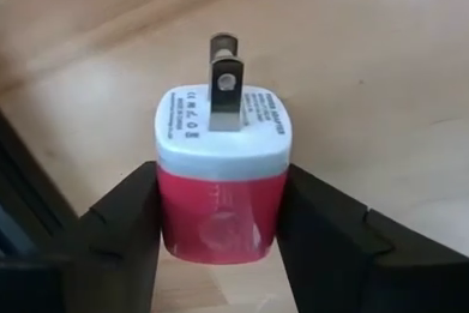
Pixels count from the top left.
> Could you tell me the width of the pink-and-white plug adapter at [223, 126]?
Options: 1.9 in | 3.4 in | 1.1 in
1.1 in
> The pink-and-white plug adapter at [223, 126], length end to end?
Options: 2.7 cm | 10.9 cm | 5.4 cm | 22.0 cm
5.4 cm
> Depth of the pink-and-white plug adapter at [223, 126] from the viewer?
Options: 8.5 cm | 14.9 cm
8.5 cm
